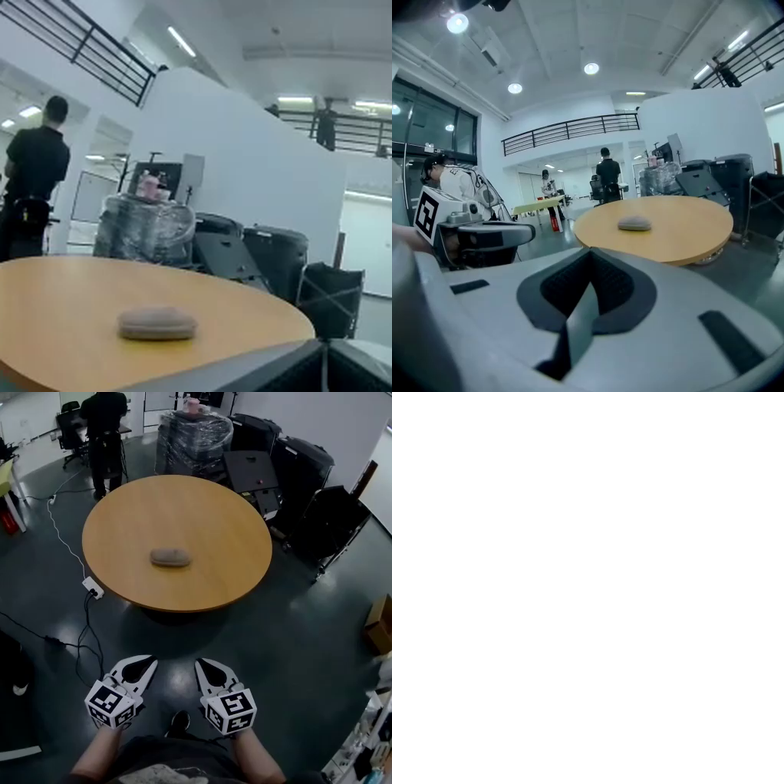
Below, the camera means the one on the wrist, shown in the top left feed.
- spatial distance the spot at pixel column 249, row 277 to the case located at column 158, row 324: 0.97 meters
- spatial distance the spot at pixel column 296, row 7 to the spot at pixel column 241, row 32: 1.67 meters
- spatial distance the spot at pixel column 177, row 126 to the spot at pixel column 343, row 51: 4.26 meters
